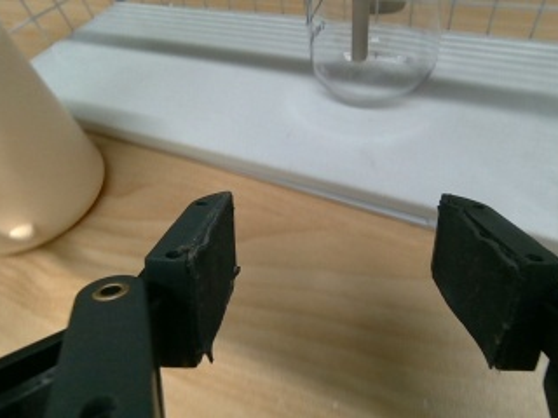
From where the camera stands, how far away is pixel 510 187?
0.531 feet

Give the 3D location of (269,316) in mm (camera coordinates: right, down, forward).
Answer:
(-4, 46, 162)

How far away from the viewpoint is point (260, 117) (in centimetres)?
22.2

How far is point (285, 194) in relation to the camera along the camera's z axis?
20.3cm

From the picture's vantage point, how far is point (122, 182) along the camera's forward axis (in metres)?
0.232

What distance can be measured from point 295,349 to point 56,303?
11.7 cm

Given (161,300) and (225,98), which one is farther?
(225,98)

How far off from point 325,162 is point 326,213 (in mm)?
26

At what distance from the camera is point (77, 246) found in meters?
0.206

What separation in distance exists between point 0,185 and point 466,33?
27.8cm

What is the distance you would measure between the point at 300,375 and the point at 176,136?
14.9 centimetres

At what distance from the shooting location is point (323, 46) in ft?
0.681

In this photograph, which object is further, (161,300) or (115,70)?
(115,70)

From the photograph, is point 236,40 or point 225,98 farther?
point 236,40

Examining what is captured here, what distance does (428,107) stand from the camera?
20.3 cm

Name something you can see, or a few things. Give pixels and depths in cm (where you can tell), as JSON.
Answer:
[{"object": "glass", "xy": [377, 53]}, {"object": "white shelf", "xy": [475, 148], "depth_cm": 17.9}]

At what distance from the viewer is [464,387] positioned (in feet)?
0.431

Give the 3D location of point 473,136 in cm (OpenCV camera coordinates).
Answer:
(9.8, -3.6, 18.4)
